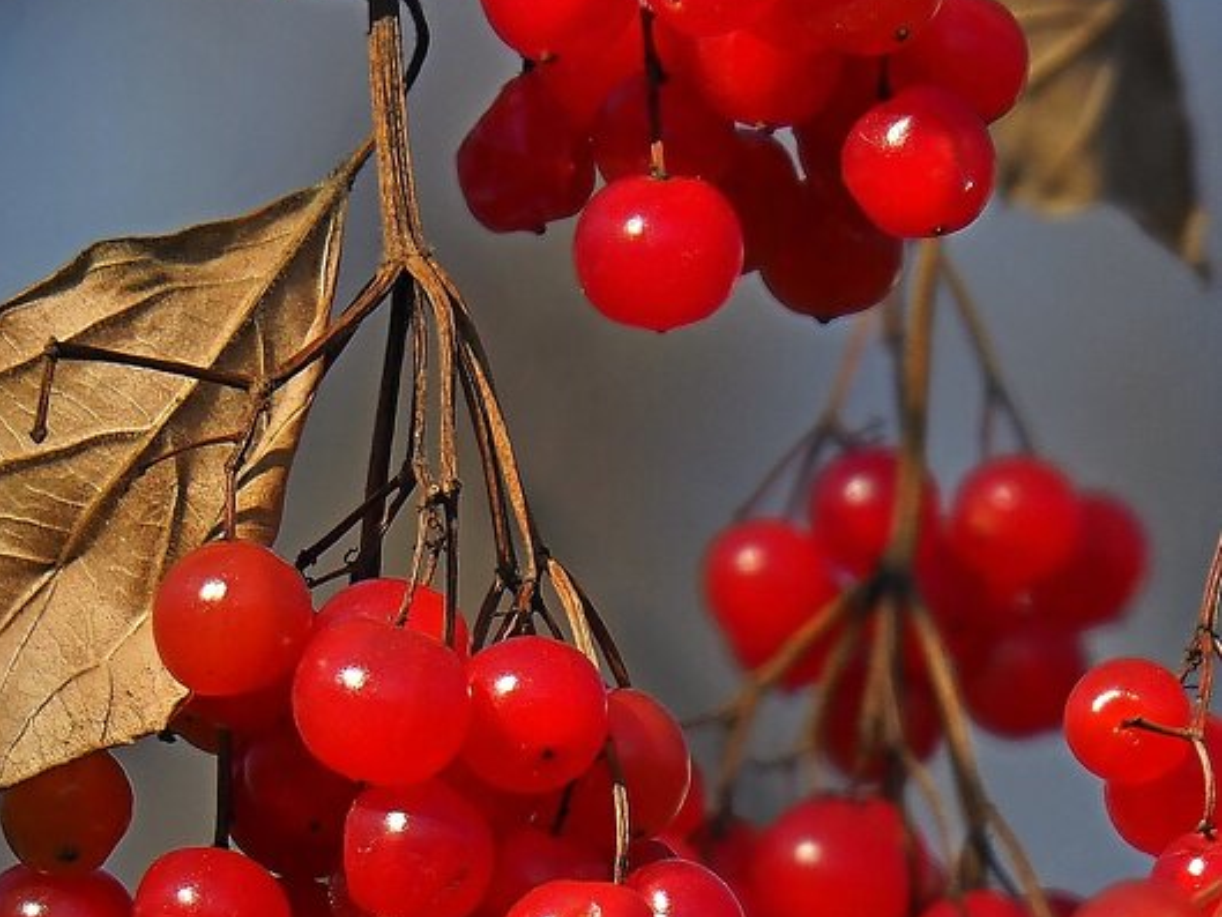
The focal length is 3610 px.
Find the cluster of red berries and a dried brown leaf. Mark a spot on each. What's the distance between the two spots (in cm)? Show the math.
Cluster of red berries: pixel (375, 839), depth ≈ 18.8 cm
Dried brown leaf: pixel (45, 532), depth ≈ 19.5 cm
Difference across the image ≈ 2.4 cm
Depth difference = 19.5 - 18.8 = 0.7 cm
Total distance = √(difference across the image² + depth difference²) = √(2.4² + 0.7²) = 2.5 cm
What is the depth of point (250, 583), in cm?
18.6
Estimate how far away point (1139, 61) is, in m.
0.255
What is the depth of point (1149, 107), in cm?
25.5
